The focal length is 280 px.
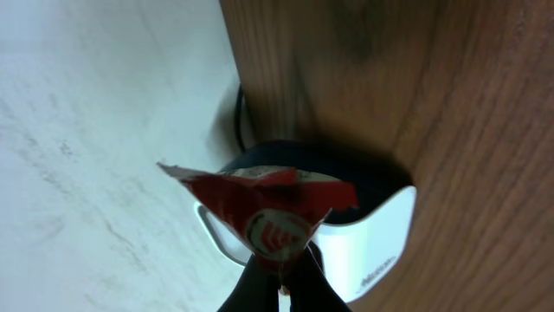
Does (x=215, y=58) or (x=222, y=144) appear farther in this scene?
(x=222, y=144)

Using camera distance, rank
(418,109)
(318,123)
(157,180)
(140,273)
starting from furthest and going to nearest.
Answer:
(140,273)
(157,180)
(318,123)
(418,109)

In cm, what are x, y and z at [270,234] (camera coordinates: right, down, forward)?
(-0.1, 2.0, 7.0)

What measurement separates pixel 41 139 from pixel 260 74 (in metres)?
0.134

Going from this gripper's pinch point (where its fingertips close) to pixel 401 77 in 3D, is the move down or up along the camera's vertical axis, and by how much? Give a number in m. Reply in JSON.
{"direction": "up", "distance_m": 0.070}

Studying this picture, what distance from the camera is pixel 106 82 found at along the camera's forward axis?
15.7 centimetres

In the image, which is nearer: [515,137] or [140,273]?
[515,137]

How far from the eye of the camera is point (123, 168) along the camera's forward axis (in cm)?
18.4

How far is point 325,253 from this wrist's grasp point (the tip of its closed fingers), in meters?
0.058

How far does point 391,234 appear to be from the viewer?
16.4 cm

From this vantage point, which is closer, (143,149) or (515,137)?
(515,137)

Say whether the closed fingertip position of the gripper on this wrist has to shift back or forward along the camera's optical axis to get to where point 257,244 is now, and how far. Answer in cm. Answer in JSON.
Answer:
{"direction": "back", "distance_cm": 2.6}

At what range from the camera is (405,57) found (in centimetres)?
11.9

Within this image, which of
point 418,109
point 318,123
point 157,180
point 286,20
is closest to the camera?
point 418,109

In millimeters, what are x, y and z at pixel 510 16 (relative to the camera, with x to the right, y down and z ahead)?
(75, -44, 89)

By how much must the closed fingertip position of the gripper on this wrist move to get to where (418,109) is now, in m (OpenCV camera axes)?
(0.066, -0.056, 0.034)

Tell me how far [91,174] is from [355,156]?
164 mm

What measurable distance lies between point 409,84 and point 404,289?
0.177m

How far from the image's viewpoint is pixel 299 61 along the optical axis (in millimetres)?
164

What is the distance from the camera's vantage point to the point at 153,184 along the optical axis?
0.672 ft

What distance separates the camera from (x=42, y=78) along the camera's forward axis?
0.449ft

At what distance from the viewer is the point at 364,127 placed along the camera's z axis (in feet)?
0.518

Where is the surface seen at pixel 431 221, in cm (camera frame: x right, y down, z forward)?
(9.1, 3.9, 16.1)

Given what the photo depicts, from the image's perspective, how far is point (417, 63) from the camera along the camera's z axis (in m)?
0.117

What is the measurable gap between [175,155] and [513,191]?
198 mm

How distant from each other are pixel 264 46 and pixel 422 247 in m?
0.164
